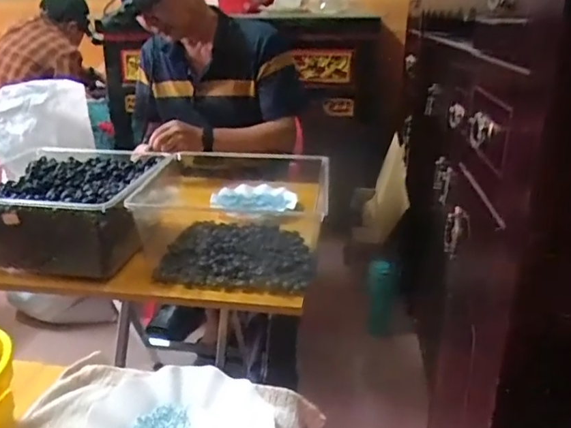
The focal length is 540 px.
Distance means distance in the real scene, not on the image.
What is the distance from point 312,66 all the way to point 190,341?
97.3 cm

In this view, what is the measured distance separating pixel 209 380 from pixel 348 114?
1473 millimetres

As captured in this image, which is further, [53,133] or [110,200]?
[53,133]

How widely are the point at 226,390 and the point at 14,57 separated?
1.899 metres

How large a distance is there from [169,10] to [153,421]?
1.115 meters

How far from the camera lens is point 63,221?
2.588 ft

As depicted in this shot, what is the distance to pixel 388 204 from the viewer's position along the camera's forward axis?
1782mm

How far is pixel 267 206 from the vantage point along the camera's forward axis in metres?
1.151

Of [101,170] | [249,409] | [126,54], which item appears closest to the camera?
[249,409]

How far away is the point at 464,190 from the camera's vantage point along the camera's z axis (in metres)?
1.201

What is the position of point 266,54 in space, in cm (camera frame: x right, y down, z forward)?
(-5.9, -48.5, 163.4)

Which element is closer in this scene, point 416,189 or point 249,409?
point 249,409

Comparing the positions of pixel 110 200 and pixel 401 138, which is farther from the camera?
pixel 401 138

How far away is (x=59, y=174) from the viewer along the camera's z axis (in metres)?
1.009

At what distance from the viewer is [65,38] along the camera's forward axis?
2177 mm

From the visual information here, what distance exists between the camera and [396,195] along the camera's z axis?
1764 mm

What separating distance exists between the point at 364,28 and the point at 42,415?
149.4 centimetres

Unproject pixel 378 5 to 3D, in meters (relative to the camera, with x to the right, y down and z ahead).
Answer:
(0.444, -0.994, 2.594)

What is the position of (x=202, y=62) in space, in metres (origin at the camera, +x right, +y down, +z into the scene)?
(-0.223, -0.410, 1.440)

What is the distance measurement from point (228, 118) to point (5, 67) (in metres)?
1.027

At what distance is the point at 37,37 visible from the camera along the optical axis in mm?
2052

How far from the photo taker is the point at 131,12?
1.377 m

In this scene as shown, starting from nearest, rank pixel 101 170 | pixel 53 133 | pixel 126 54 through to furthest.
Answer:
pixel 101 170
pixel 53 133
pixel 126 54
